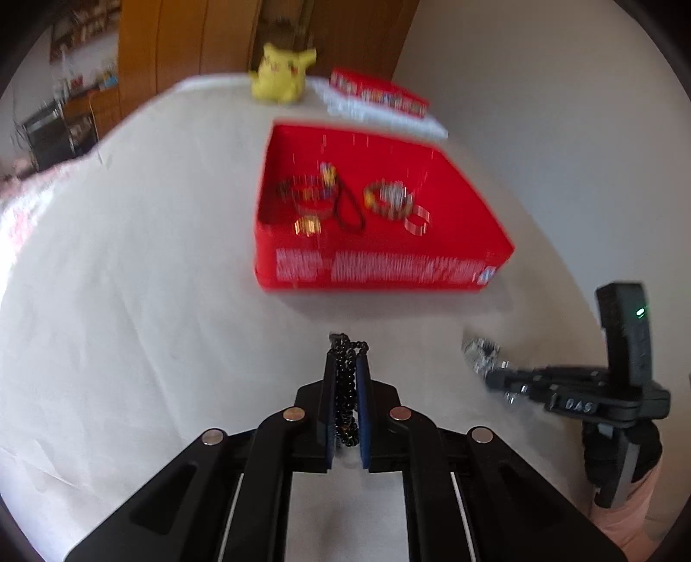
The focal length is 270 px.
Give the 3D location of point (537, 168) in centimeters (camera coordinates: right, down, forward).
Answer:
(88.0, -57.8, 87.7)

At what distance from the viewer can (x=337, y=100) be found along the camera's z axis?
0.545m

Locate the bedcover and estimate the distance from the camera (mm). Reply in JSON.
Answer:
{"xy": [130, 303], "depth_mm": 172}

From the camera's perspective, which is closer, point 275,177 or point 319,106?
point 275,177

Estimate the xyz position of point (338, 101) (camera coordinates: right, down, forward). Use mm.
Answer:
(-18, -485, 538)

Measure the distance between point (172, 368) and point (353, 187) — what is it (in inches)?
11.65

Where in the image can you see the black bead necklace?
(344,389)

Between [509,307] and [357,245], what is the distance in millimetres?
215

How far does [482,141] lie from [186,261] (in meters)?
1.558

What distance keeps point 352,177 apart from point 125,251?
303 mm

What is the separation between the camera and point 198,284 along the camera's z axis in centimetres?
20.1

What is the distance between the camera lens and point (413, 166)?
37.5cm

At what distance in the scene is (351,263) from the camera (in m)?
0.205

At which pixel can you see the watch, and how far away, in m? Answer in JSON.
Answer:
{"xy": [482, 352], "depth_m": 0.217}

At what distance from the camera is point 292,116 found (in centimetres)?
46.3

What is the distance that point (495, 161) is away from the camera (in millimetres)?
1109

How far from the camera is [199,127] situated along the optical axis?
0.368 metres

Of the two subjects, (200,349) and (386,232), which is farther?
(386,232)

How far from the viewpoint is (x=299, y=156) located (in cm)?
33.6
